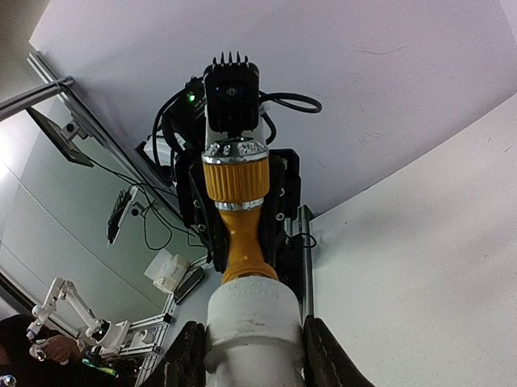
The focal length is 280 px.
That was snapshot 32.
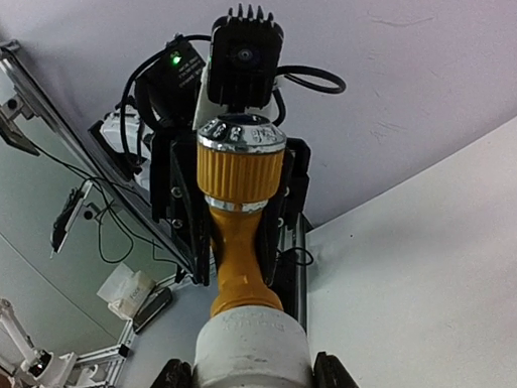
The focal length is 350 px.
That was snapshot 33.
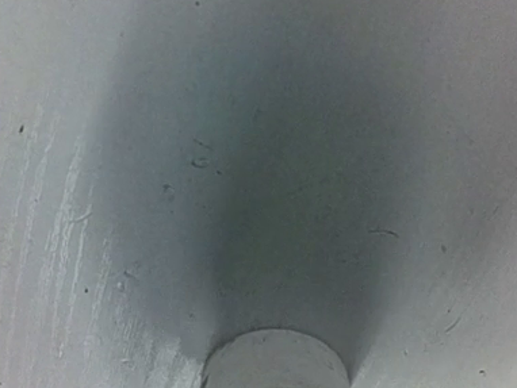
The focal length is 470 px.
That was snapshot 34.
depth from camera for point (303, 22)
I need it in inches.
Around 3.5 in.

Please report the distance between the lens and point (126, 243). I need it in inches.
Maybe 4.0 in.

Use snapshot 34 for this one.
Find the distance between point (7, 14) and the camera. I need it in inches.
Maybe 3.5 in.

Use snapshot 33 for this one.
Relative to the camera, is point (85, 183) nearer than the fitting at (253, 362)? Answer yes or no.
No

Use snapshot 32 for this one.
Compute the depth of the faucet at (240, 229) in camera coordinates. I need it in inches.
It's 6.1 in away.

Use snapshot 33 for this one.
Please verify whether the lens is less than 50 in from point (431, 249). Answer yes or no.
Yes

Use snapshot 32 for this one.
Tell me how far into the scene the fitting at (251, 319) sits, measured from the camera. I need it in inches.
The fitting at (251, 319) sits about 3.4 in away.

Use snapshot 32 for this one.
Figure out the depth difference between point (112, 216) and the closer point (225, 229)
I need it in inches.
Depth difference is 22.3 in.

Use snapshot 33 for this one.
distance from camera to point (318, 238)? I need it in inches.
Close to 27.9 in.

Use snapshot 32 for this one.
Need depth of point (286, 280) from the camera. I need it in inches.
I'd say 23.6 in.

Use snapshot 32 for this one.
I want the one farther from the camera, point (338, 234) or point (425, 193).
Farther: point (338, 234)

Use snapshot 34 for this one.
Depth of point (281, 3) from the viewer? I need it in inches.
About 3.5 in from the camera.

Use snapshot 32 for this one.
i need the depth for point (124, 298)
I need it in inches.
Point (124, 298) sits about 72.5 in away.

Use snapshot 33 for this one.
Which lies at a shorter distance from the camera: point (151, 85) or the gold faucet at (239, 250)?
Should be the gold faucet at (239, 250).

